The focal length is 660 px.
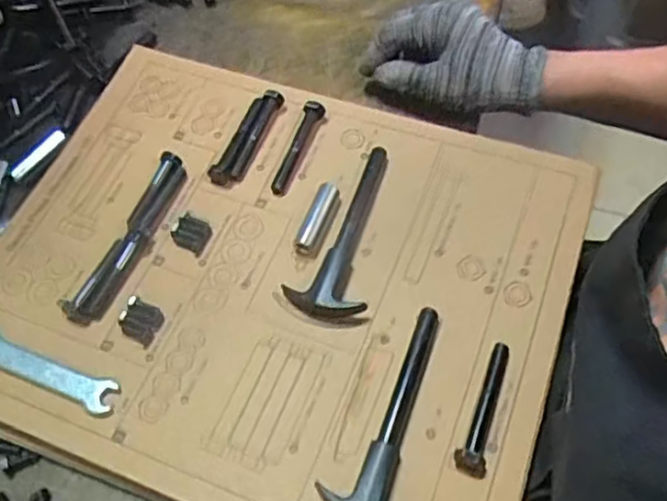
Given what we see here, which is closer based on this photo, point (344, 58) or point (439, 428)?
point (439, 428)

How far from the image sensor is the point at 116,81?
49.1 centimetres

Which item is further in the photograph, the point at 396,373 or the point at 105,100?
the point at 105,100

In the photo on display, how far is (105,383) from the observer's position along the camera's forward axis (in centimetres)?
38.9

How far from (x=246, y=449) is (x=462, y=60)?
11.54 inches

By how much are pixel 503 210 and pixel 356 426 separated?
17.2 centimetres

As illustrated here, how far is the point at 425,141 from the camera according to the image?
45.3 centimetres

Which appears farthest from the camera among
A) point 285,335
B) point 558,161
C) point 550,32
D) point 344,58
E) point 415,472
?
point 550,32

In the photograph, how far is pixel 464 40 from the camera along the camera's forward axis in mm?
453

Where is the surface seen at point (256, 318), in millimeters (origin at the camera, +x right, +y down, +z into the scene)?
(-47, 42, 409)

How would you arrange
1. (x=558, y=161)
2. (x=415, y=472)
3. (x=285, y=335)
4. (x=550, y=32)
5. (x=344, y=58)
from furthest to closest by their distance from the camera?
(x=550, y=32), (x=344, y=58), (x=558, y=161), (x=285, y=335), (x=415, y=472)

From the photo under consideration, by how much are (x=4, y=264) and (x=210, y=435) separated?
0.590ft

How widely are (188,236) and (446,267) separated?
16.7 cm

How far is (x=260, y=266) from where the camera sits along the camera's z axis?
0.42m

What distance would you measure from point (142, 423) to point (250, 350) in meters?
0.07

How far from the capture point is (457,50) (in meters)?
0.46

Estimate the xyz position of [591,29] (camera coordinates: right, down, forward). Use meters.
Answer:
(0.475, -0.406, 1.204)

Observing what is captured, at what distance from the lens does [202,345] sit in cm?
40.0

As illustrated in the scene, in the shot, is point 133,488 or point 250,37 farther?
point 250,37

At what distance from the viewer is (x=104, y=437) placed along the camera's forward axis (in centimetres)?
37.5

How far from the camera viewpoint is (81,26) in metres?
0.51

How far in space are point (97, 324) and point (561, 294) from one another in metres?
0.29

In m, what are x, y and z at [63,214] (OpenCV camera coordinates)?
(-0.181, -0.024, 0.445)
